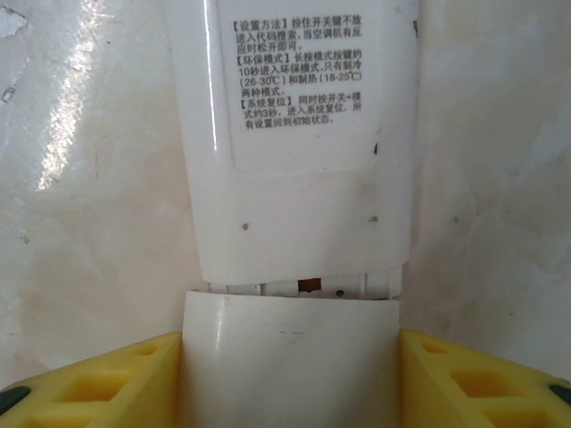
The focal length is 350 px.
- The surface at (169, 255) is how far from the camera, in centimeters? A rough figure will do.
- Estimated at 10 centimeters.
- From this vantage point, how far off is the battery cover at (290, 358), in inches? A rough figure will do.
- I'd say 3 inches.
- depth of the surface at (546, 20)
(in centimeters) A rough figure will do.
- 9 centimeters from the camera.
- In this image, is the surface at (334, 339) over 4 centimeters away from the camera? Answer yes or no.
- yes
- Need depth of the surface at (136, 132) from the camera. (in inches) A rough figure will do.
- It's about 4 inches away.
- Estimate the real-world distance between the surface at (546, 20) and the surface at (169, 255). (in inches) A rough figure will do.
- Roughly 5 inches.
